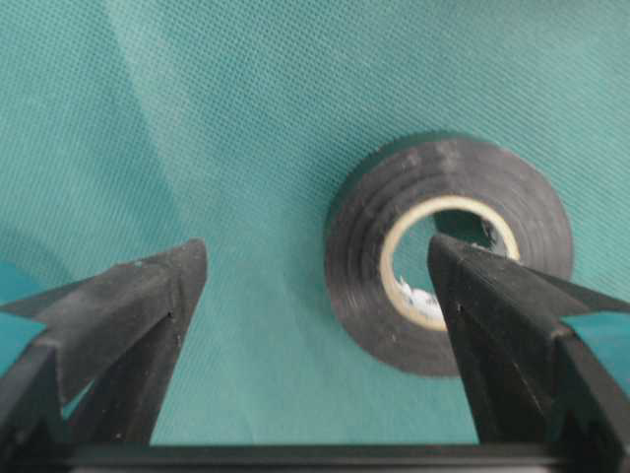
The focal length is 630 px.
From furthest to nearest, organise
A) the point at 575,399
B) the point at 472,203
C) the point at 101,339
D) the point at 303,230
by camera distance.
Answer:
the point at 303,230, the point at 472,203, the point at 101,339, the point at 575,399

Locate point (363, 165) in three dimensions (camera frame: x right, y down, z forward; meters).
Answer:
(0.016, -0.018, 0.173)

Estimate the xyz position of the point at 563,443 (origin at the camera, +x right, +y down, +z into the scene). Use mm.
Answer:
(36, 30, 88)

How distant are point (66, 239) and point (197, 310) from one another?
0.044 m

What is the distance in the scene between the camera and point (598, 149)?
0.586ft

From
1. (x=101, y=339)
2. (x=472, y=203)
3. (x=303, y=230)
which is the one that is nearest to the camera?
(x=101, y=339)

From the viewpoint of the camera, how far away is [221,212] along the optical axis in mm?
183

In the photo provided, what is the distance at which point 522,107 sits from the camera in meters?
0.175

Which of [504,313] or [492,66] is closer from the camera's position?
[504,313]

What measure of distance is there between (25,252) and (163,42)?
2.93 inches

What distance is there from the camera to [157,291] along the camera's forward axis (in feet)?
0.433

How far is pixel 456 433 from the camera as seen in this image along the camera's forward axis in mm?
202

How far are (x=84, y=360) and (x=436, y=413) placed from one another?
0.131 m

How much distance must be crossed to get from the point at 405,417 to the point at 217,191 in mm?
93

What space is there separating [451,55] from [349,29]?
0.029 metres

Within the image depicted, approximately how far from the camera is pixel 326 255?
0.168 meters

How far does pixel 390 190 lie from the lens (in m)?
0.163

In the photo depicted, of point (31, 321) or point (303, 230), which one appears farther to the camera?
point (303, 230)

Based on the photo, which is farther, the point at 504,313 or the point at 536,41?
the point at 536,41

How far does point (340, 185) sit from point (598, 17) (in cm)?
8.4

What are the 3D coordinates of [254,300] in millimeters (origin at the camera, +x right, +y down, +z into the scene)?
(-16, 21, 190)

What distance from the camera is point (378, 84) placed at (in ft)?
0.570

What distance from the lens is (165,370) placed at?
0.142m
